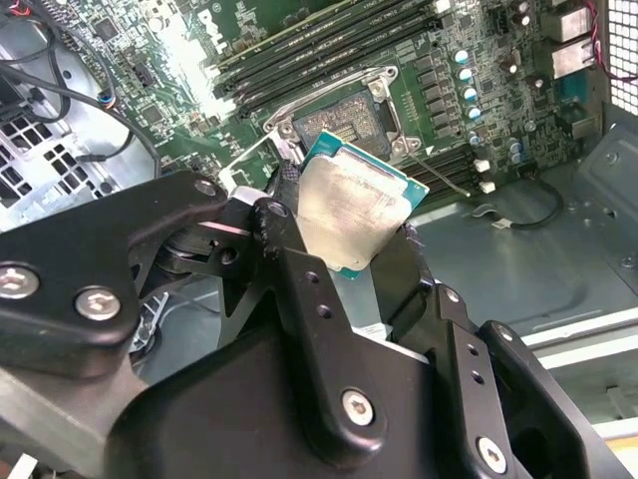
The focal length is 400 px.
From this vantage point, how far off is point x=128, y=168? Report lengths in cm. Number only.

32.9

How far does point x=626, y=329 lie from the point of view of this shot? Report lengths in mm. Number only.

196

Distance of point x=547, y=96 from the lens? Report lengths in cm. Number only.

27.5

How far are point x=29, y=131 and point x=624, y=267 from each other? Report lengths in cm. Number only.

39.7

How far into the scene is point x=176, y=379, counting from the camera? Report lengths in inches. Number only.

2.4

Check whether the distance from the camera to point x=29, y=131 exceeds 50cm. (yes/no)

no

